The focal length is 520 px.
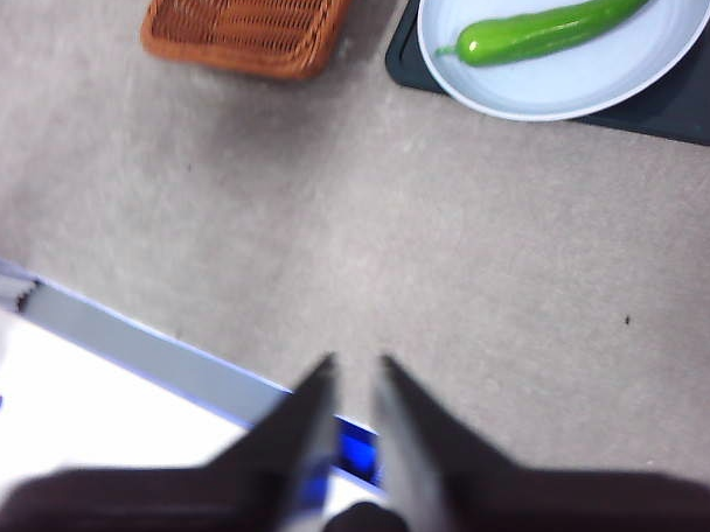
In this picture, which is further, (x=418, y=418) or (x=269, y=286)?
(x=269, y=286)

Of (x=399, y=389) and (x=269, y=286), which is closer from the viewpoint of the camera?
(x=399, y=389)

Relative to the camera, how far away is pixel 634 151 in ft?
1.169

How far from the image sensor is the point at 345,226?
42.5 centimetres

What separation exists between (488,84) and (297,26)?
0.623 ft

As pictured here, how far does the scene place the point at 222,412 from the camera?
42.4 centimetres

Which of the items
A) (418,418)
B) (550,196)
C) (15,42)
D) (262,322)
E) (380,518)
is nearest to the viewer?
(418,418)

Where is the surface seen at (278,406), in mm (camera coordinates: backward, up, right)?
(-100, -27, -14)

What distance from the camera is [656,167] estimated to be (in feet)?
1.144

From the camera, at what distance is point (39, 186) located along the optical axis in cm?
57.6

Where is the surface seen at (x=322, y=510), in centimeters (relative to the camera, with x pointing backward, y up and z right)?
(-11.1, -5.1, -0.7)

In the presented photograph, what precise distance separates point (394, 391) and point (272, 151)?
0.395 metres

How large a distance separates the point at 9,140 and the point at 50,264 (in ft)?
0.617

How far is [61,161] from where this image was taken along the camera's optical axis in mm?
573

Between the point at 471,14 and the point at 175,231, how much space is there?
0.315 m

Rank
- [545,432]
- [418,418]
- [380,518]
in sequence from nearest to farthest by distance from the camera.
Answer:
[418,418]
[380,518]
[545,432]

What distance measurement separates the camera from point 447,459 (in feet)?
0.268

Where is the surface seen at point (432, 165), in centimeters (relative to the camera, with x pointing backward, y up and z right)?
(-41.0, 7.9, 6.1)

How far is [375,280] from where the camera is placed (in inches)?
15.89

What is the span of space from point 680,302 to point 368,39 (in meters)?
0.322

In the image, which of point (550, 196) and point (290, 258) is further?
point (290, 258)

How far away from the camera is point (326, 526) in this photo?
0.186 m

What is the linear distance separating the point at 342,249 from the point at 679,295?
9.15 inches
